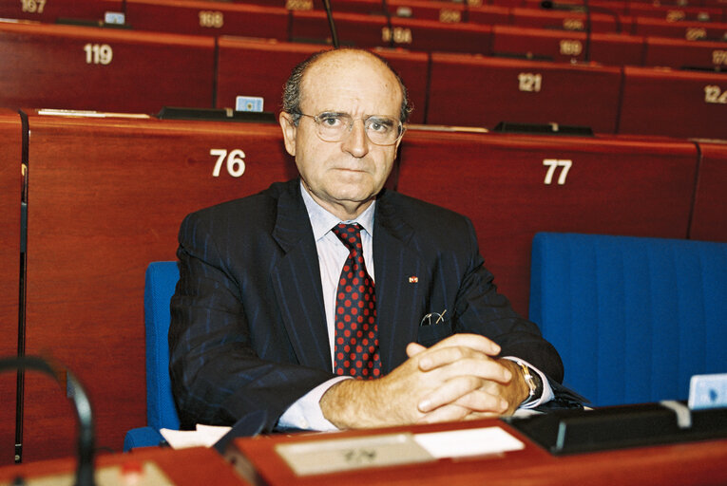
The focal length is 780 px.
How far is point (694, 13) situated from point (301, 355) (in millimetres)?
8181

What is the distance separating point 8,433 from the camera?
177 centimetres

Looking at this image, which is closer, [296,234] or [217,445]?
[217,445]

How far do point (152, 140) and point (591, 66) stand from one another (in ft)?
9.15

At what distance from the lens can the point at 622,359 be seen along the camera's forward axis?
1.92 m

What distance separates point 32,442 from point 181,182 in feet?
2.27

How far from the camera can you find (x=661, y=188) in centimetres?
215

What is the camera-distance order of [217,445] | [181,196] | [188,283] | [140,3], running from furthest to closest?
[140,3] → [181,196] → [188,283] → [217,445]

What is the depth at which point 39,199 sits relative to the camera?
5.64 feet

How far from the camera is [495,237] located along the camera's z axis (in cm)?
207

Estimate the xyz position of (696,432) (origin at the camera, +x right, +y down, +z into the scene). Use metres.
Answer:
(0.32, 0.18, 0.75)

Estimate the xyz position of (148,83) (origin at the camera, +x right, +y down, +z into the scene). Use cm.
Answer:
(-91, -68, 331)

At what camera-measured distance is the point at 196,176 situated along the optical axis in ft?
6.07

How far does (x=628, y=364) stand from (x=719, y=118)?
2.61m

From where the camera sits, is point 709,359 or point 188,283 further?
point 709,359

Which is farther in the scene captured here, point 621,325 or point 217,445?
point 621,325

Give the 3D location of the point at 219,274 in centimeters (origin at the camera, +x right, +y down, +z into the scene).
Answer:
(-28, 6, 153)

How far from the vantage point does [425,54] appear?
148 inches

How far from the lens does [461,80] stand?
12.4 ft

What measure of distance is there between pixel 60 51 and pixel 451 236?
2021 millimetres

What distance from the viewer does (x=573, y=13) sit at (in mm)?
7262

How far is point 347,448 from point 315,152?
1074mm

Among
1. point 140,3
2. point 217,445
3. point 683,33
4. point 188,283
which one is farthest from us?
point 683,33
